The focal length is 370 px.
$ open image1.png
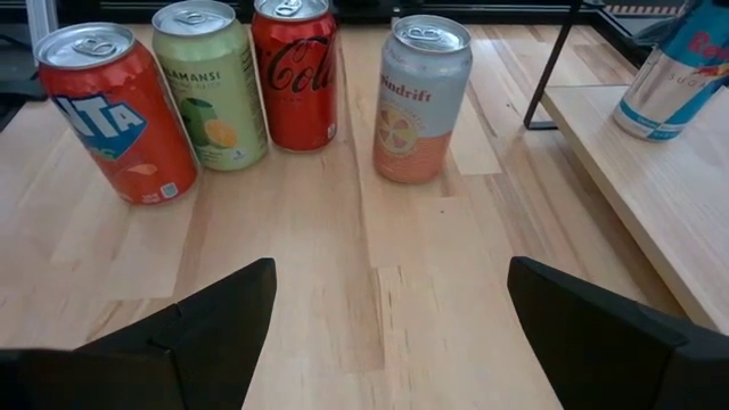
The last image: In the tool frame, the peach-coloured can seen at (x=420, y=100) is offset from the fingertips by 1 inch to the right, 1 inch up and 7 inches forward.
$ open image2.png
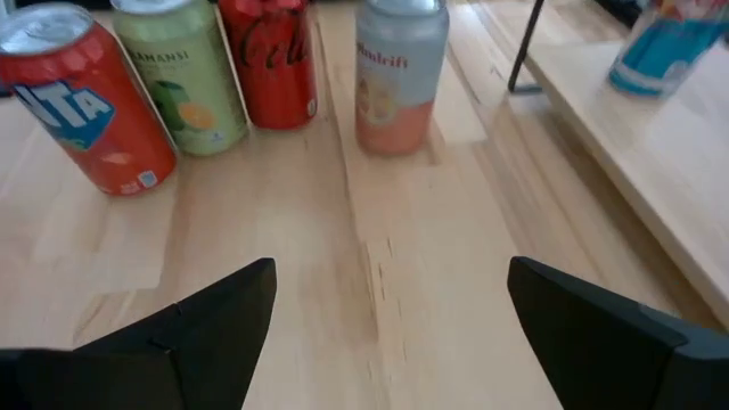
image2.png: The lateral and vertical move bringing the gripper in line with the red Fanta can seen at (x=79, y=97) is 7 inches to the left and 2 inches up.
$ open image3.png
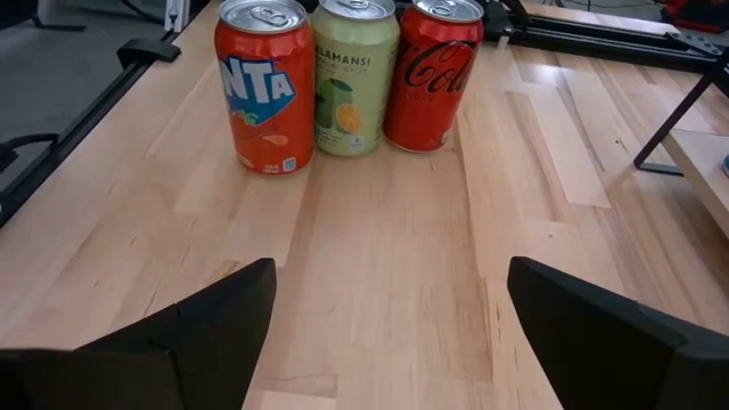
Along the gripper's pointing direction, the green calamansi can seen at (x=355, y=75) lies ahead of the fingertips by 8 inches.
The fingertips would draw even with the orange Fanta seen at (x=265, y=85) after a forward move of 6 inches.
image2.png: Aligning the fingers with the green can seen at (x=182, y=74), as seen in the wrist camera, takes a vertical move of 2 inches up.
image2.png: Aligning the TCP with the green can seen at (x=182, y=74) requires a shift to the left.
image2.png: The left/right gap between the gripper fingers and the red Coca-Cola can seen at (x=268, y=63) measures 3 inches to the left.
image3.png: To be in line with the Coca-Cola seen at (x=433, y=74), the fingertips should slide 2 inches to the right.
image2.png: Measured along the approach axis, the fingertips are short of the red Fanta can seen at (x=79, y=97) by 5 inches.
